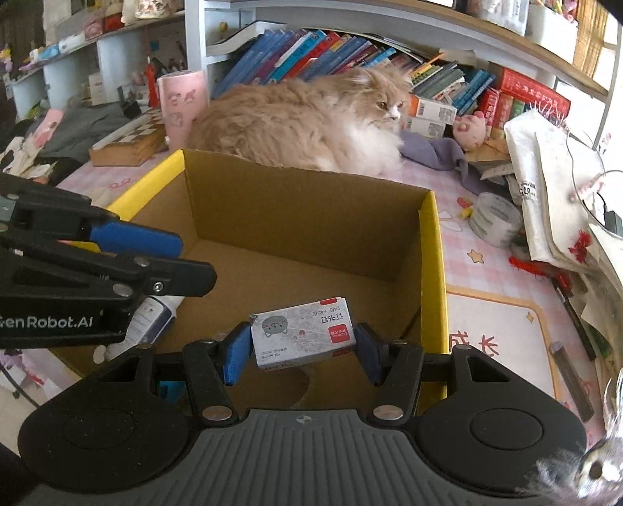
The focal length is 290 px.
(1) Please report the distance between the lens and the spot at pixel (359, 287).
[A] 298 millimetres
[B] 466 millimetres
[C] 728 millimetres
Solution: A
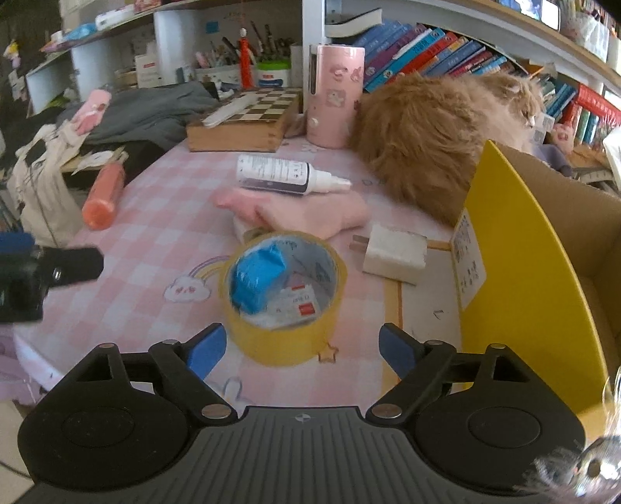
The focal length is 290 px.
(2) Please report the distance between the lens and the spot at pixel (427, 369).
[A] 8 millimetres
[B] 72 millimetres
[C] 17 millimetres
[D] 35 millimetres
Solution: B
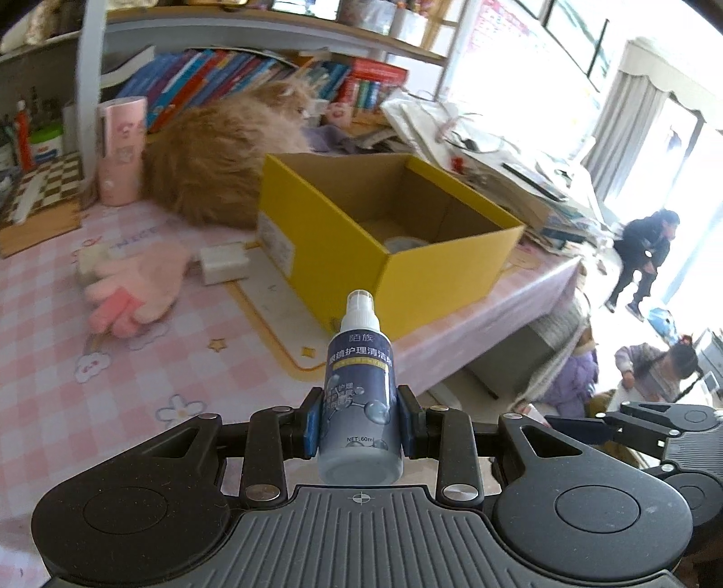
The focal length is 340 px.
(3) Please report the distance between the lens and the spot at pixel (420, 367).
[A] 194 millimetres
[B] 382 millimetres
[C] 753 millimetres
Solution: B
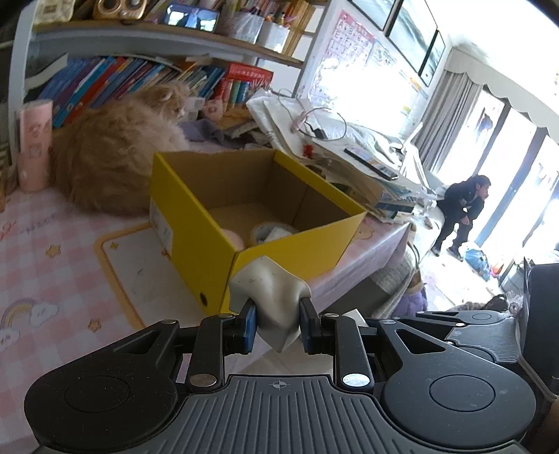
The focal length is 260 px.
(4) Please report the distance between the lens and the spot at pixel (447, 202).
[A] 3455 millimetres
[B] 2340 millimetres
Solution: B
